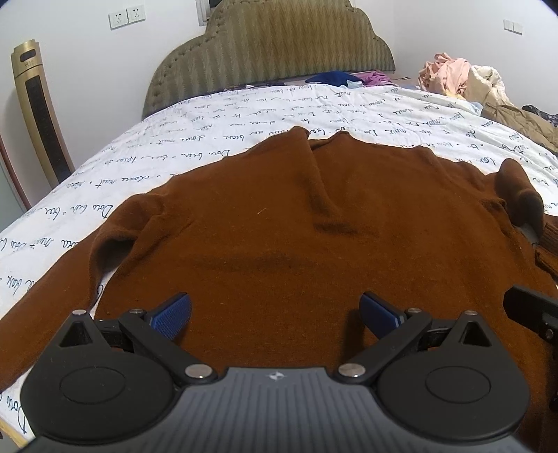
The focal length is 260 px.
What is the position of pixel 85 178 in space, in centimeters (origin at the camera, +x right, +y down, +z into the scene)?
(-31.2, -8.7, 34.0)

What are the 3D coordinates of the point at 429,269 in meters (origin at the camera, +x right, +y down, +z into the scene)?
(0.119, 0.029, 0.174)

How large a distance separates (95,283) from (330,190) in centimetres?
24.1

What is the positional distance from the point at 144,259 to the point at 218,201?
0.326 feet

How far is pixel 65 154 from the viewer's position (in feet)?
2.378

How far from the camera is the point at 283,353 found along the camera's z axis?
141 millimetres

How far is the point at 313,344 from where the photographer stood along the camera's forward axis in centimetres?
14.3

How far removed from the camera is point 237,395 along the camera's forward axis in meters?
0.051

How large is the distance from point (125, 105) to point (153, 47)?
1.015 feet

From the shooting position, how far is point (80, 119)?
844 millimetres

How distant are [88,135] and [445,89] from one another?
61.63 inches

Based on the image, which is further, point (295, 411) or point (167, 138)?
point (167, 138)

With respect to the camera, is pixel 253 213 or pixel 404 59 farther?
pixel 404 59

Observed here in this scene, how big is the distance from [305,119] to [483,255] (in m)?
0.413

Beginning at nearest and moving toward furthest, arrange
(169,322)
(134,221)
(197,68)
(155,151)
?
(169,322)
(134,221)
(155,151)
(197,68)

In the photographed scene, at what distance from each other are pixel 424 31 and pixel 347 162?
7.529ft

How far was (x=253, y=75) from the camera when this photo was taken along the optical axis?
122.9 cm

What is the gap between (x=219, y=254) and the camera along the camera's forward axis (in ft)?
0.675

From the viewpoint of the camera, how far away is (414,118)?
1.589ft

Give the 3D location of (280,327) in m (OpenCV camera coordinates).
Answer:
(0.003, 0.060, 0.154)

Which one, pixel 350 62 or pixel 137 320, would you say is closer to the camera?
pixel 137 320

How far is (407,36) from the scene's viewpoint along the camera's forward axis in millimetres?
1600

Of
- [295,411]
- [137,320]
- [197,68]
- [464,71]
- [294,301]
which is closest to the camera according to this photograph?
[295,411]
